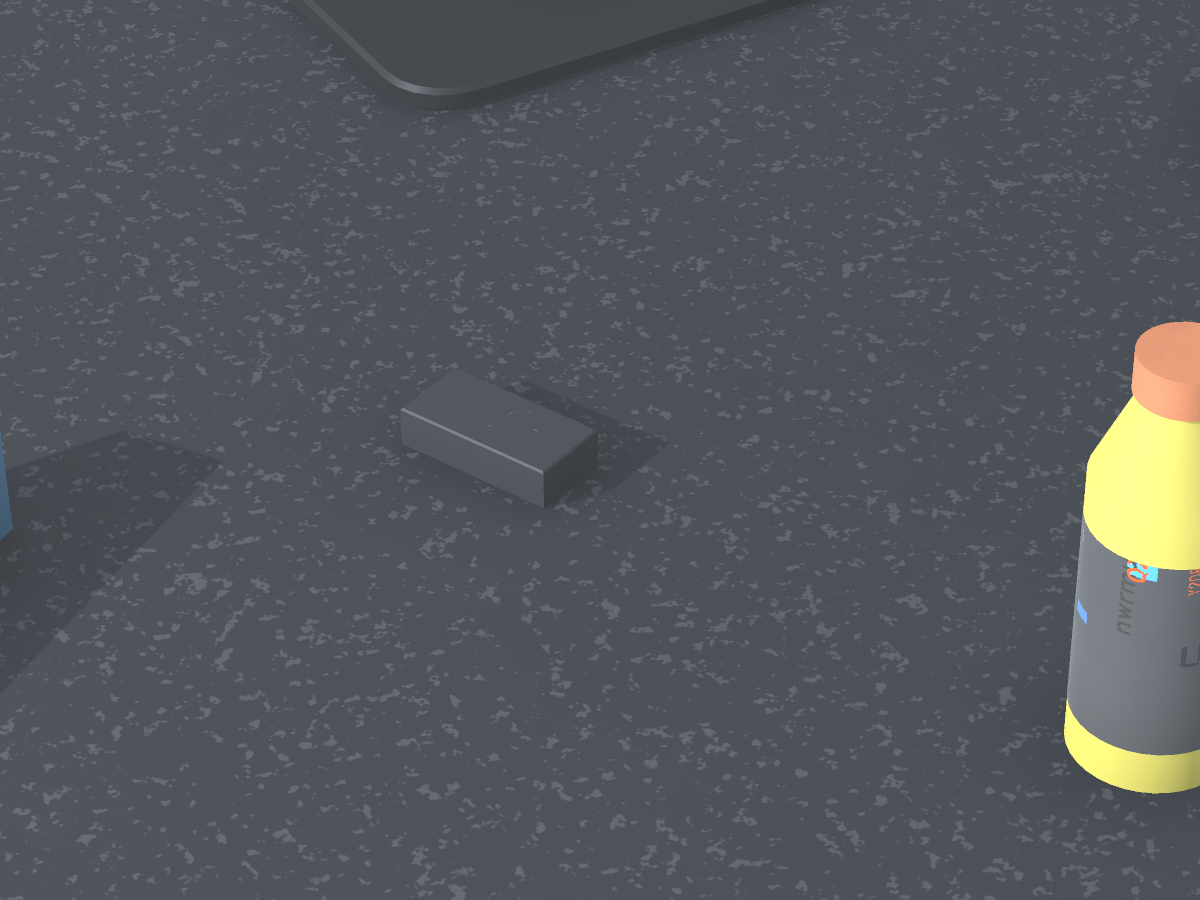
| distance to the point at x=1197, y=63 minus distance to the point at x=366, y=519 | 0.23m. |
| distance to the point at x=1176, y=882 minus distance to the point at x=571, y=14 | -0.38m. |
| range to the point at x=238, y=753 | 1.14m. |
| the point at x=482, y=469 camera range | 1.24m. |
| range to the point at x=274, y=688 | 1.16m. |
